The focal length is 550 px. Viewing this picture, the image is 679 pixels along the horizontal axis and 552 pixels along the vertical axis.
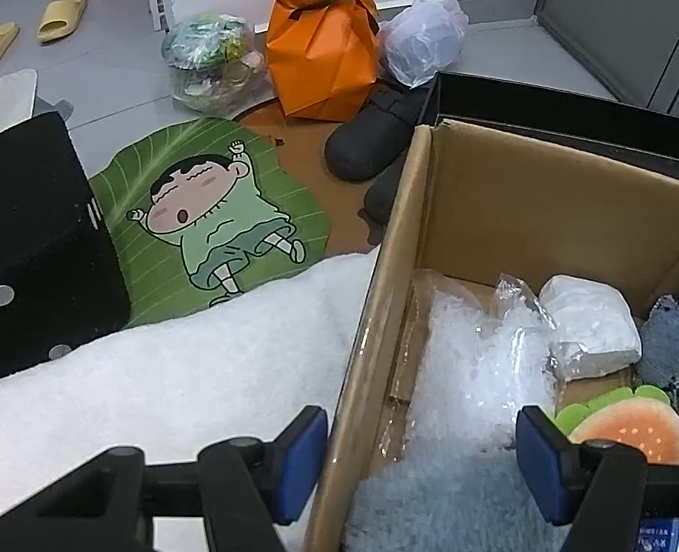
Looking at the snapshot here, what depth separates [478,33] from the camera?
125.7 cm

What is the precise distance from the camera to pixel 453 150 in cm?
20.7

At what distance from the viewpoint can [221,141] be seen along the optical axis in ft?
3.293

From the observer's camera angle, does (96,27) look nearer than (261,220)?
No

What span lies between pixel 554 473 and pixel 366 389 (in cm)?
7.1

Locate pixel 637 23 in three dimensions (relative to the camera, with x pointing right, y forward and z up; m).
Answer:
(0.636, 0.995, 0.570)

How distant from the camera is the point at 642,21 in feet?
3.213

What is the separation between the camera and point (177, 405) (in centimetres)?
24.2

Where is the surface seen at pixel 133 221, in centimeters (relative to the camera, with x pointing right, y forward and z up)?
(-35.8, 90.5, 9.3)

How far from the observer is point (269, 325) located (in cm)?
26.6

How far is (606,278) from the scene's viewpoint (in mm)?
236

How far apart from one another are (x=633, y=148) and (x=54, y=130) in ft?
2.430

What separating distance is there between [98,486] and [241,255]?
78.1cm

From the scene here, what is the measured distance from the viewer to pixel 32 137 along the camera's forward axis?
0.702 metres

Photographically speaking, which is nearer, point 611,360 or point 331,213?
point 611,360

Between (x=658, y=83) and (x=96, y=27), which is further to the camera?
(x=96, y=27)

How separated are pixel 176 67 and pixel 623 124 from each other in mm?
852

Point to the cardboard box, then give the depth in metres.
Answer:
(579, 207), 0.211 metres
